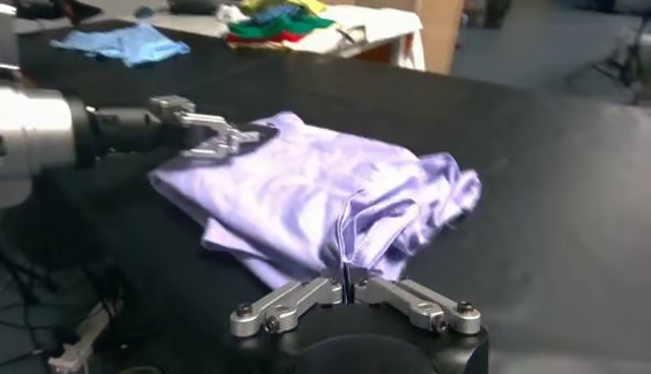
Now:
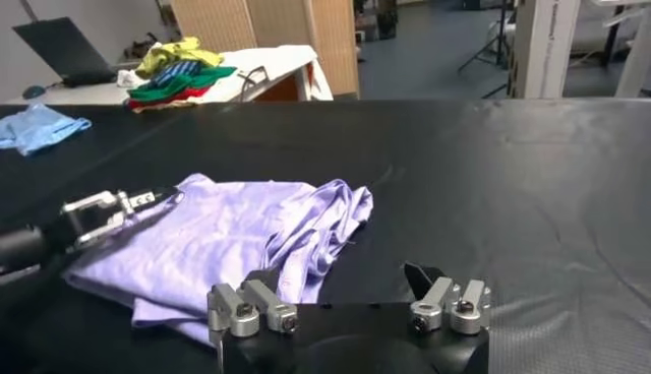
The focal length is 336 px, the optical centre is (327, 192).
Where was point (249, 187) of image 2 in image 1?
[343, 138]
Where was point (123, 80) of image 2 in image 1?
[223, 15]
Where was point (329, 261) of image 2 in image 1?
[420, 241]
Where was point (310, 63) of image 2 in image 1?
[412, 33]
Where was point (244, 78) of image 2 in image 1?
[343, 34]
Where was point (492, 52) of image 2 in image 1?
[616, 64]
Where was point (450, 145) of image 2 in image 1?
[579, 149]
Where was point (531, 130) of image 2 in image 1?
out of view
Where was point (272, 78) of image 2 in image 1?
[370, 40]
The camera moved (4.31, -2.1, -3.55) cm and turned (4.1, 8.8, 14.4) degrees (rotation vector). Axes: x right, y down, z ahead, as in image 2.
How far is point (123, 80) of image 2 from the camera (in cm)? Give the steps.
Match in image 1: (223, 15)
Lens distortion: small
With the camera's turn undone = (223, 15) rotated by (-4.1, -8.8, -14.4) degrees = (128, 72)
Disparity in y = 72 - 80 = -8 px, too small to triangulate
Depth by eye ≈ 126.6 cm
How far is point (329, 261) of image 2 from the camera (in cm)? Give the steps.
Match in image 1: (420, 241)
Lens distortion: small
With the camera's turn undone = (420, 241) rotated by (-4.1, -8.8, -14.4) degrees = (379, 246)
Disparity in x = 379 - 329 = 50 px
Pixels from centre = 379 - 327 = 52 px
Depth = (focal length × move right - pixels from centre × move ahead) / disparity = (336 × 4.31 - 52 × (-3.55)) / 50 = (1448.16 - (-184.6)) / 50 = 1632.76 / 50 = 32.7 cm
